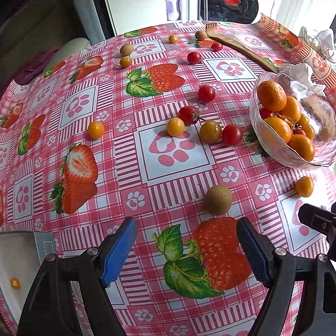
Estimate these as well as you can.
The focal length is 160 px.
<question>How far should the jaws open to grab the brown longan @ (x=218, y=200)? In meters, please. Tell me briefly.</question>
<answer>For the brown longan @ (x=218, y=200), the width is 0.025m.</answer>
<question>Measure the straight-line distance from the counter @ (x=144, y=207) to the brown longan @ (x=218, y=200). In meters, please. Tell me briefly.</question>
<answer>Straight-line distance, the counter @ (x=144, y=207) to the brown longan @ (x=218, y=200): 0.071m.</answer>
